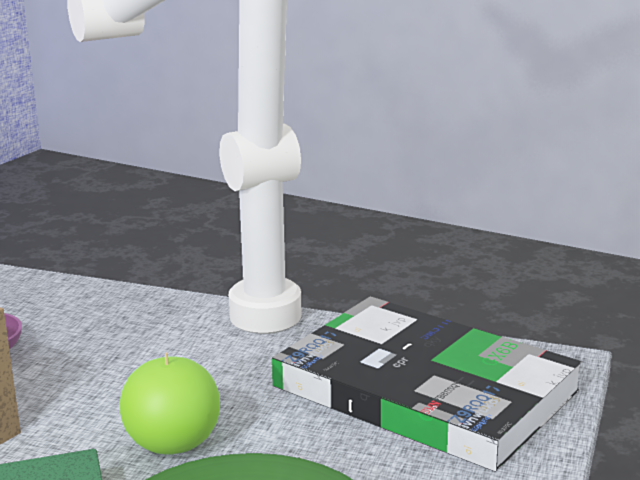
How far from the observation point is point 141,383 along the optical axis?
2.854 feet

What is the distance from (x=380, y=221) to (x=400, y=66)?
0.53 m

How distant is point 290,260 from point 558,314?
86.6cm

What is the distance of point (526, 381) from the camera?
943 mm

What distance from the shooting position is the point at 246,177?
1.03 metres

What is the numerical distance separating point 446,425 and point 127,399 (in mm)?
261

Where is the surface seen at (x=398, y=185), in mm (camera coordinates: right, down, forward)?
(272, -189, 3732)

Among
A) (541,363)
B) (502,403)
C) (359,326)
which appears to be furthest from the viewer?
(359,326)

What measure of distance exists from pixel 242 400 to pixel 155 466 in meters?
0.12

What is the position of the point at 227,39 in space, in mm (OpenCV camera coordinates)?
(-333, -722, 3876)

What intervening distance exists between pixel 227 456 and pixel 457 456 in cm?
19.1

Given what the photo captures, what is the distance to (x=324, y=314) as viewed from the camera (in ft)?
3.73

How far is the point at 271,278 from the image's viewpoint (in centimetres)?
108.8

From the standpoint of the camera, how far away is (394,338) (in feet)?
3.35

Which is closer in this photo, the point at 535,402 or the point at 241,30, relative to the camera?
the point at 535,402

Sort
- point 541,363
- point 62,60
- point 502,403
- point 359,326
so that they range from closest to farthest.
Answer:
1. point 502,403
2. point 541,363
3. point 359,326
4. point 62,60

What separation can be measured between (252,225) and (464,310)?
6.795 feet

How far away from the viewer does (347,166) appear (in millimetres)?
3808

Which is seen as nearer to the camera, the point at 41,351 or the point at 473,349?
the point at 473,349

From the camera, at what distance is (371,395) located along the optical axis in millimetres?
927

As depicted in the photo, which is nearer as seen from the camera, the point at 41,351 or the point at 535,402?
the point at 535,402

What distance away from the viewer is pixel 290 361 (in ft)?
3.22

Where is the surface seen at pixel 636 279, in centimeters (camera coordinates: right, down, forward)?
(95.4, 11.9, 324.7)
